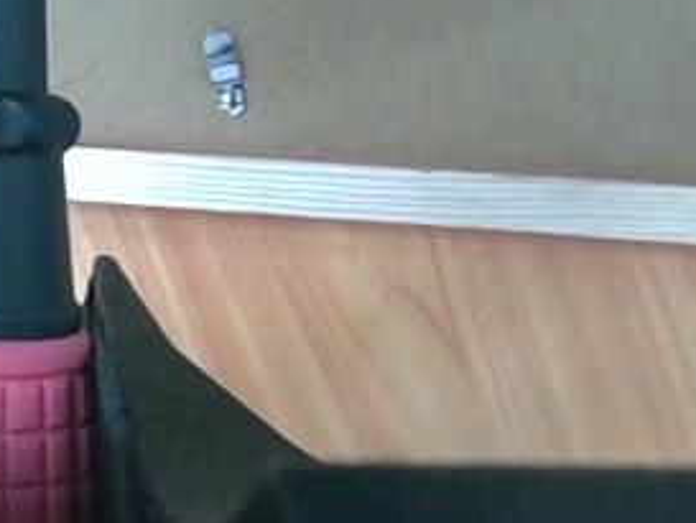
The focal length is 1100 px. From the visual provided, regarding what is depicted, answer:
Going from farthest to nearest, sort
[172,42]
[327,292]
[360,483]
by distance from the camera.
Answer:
[327,292], [172,42], [360,483]

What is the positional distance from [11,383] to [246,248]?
0.686 ft

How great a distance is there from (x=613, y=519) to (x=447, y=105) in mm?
267

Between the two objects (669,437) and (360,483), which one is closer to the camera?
(360,483)

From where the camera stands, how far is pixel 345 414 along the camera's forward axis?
1.046 feet

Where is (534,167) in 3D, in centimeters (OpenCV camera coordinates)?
(4.6, -2.5, 30.4)

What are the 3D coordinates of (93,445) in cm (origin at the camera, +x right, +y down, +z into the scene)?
(-2.5, 1.8, 10.7)

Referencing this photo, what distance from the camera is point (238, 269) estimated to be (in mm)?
310

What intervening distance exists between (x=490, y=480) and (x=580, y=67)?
27.4 centimetres

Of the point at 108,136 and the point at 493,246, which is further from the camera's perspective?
the point at 493,246

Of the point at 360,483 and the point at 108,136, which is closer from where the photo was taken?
the point at 360,483

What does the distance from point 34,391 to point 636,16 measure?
23.3 centimetres

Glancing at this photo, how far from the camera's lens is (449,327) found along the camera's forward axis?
0.318 metres

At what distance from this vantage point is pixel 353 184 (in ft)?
0.976

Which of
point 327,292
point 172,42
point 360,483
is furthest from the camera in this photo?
point 327,292

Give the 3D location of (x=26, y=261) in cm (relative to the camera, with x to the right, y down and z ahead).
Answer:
(-3.1, 0.0, 10.3)

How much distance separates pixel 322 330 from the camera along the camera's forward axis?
12.39 inches

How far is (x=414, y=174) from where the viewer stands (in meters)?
0.300

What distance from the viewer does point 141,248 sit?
306 millimetres

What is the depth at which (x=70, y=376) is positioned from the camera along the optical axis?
0.105 meters

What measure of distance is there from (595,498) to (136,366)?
7.0 cm

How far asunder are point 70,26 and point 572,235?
145 millimetres

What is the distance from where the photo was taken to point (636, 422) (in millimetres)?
326
